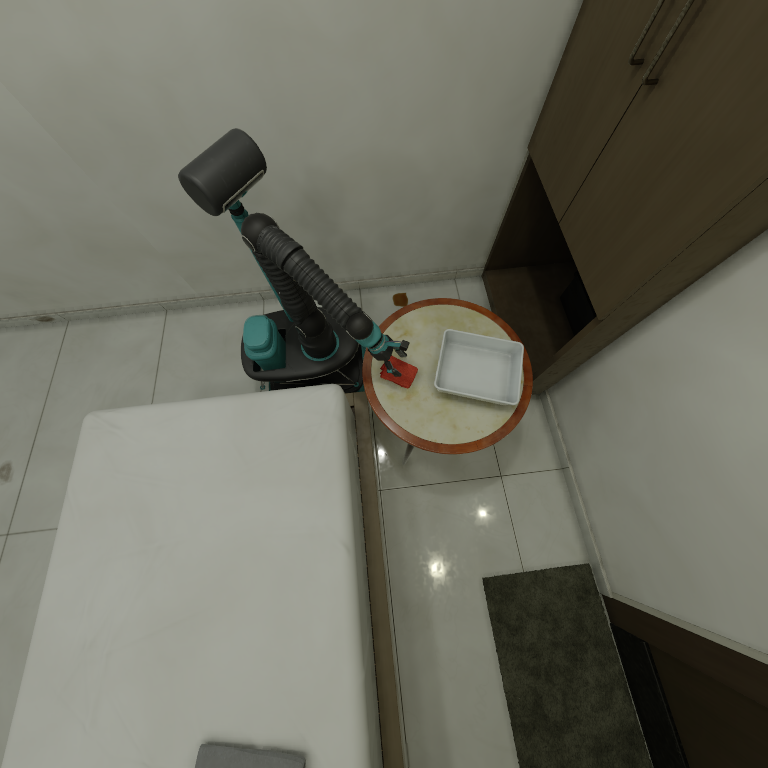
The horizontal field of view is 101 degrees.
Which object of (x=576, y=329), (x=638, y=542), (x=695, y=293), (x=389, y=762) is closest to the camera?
(x=695, y=293)

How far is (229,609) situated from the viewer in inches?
33.21

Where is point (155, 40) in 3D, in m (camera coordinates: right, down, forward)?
(-0.641, -0.963, 0.880)

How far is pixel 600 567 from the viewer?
1345 mm

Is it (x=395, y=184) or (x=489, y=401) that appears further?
(x=395, y=184)

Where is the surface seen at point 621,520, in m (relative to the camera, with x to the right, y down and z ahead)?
(0.914, 0.525, 1.207)

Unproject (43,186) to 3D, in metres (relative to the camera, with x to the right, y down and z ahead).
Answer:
(-1.308, -0.759, 1.206)

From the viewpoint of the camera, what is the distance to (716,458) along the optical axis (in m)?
0.834

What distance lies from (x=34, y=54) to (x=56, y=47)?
0.233 ft

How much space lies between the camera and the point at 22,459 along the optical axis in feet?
5.372

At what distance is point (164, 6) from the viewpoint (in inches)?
32.48

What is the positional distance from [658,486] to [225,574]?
135.9cm

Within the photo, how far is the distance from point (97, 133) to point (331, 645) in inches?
69.34

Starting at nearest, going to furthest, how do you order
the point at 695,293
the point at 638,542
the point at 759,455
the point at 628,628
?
the point at 759,455, the point at 695,293, the point at 638,542, the point at 628,628

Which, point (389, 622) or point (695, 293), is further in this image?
point (389, 622)

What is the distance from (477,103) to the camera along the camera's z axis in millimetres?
1110

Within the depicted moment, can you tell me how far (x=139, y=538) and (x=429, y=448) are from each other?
2.968 ft

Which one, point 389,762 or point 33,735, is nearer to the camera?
point 33,735

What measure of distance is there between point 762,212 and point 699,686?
132.5cm

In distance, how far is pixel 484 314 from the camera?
1.247 metres

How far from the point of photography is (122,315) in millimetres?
1941

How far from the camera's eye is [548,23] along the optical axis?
0.938 metres

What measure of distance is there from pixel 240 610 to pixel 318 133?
155.6 centimetres
